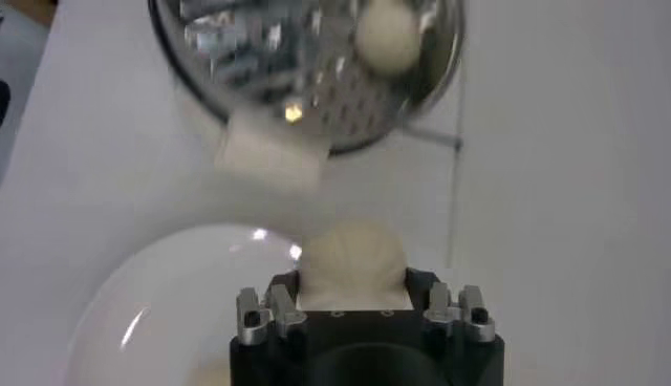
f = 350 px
How far away does the point at column 634, row 114 sit from the point where this was shot (metres)?
Answer:
Roughly 0.780 meters
Give me the depth of the point at column 563, row 127. (in metres)
Answer:
Roughly 0.698 meters
Camera distance of the point at column 395, row 71 (metres)?
Answer:
Roughly 0.382 meters
I want to know how far the point at column 609, row 239 is from the camera. (in metres)
Answer:
Roughly 0.708 meters
If you measured straight from the point at column 609, row 239 to the point at column 554, row 133 with a ruler, what would you get (metres)?
Answer:
Roughly 0.252 meters
Distance of the point at column 548, row 76 from the lens (metres)?
Answer:
Roughly 0.699 meters
What is the depth value of the point at column 654, row 290 (metres)?
Answer:
Roughly 0.736 meters
How far back from the lens is the point at column 554, row 133 (metres)?
Answer:
Roughly 0.687 meters
